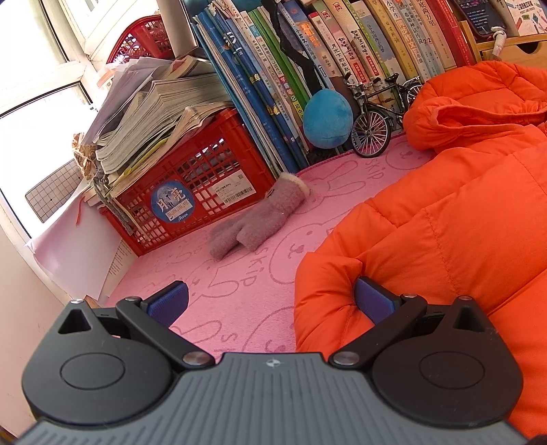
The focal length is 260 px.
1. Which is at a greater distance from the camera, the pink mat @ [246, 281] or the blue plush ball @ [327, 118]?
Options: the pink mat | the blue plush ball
the blue plush ball
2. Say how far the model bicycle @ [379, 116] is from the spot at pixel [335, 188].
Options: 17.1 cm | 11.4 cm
11.4 cm
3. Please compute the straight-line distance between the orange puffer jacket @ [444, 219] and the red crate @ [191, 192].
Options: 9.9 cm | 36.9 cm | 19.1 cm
36.9 cm
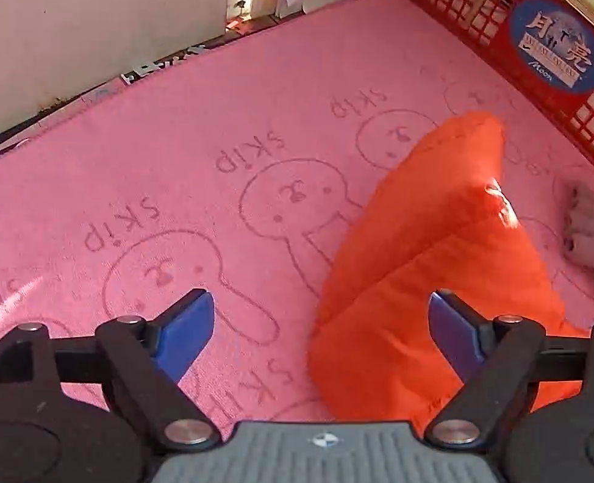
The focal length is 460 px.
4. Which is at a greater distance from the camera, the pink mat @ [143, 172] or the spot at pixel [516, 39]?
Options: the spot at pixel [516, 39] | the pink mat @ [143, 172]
the spot at pixel [516, 39]
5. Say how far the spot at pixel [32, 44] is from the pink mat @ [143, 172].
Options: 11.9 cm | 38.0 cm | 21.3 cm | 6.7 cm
11.9 cm
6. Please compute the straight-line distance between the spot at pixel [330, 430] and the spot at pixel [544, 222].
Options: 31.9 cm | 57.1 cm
31.9 cm
